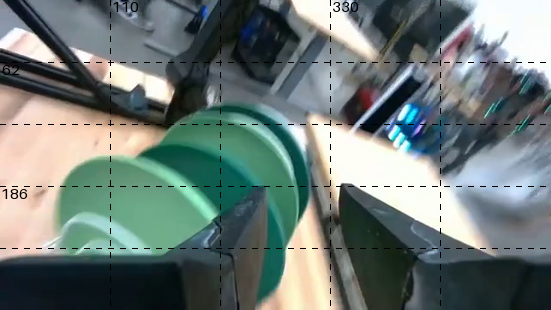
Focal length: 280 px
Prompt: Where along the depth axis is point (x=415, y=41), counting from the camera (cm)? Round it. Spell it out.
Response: Three hundred sixty-four centimetres

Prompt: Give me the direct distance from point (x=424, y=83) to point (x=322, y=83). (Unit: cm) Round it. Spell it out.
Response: One hundred eighty centimetres

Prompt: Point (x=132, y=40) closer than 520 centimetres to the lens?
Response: Yes

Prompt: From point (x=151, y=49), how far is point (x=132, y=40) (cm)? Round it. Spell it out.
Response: Sixteen centimetres

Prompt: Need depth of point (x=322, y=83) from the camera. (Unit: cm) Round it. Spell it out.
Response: Three hundred forty-five centimetres

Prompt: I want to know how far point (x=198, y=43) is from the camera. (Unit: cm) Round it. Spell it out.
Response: Fifty-three centimetres

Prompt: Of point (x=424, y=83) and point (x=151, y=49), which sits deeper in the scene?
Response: Point (x=151, y=49)

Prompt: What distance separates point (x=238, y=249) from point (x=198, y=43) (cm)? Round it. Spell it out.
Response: Fifty-three centimetres

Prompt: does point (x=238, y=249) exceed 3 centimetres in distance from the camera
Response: Yes

